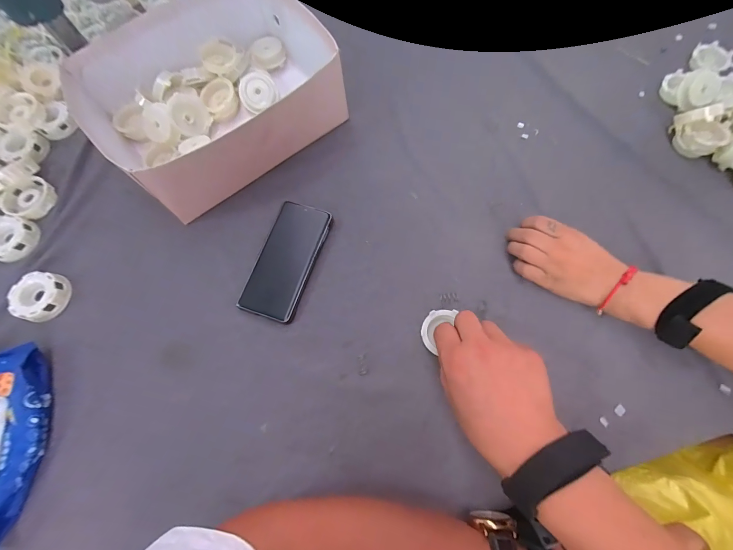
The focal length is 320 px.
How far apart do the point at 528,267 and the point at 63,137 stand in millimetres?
719

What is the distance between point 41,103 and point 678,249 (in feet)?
3.09

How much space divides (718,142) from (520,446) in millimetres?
500

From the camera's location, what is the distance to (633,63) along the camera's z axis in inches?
20.32

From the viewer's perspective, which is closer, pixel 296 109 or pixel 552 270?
pixel 552 270

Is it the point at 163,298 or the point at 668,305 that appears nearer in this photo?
the point at 668,305

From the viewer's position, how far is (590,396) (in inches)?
13.81

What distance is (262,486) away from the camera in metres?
0.33

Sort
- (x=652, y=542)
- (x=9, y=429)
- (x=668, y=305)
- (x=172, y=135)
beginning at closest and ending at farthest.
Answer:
(x=652, y=542) < (x=668, y=305) < (x=9, y=429) < (x=172, y=135)

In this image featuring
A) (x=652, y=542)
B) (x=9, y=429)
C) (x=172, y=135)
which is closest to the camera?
(x=652, y=542)

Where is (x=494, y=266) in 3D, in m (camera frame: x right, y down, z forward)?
(0.164, -0.011, 0.403)

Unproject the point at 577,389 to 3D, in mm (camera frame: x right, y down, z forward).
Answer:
(234, 127, 351)

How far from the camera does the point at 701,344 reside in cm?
29.1

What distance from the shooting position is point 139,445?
0.35 m

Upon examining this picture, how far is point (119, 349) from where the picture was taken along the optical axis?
15.22 inches

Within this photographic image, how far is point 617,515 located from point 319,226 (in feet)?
1.26

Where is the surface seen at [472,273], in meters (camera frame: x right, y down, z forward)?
(0.135, -0.002, 0.405)

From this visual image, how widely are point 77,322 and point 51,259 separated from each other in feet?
0.34

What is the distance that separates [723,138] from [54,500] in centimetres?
91.1

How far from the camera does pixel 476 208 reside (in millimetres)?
431

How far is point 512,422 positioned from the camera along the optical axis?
248 mm

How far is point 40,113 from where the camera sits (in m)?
0.50
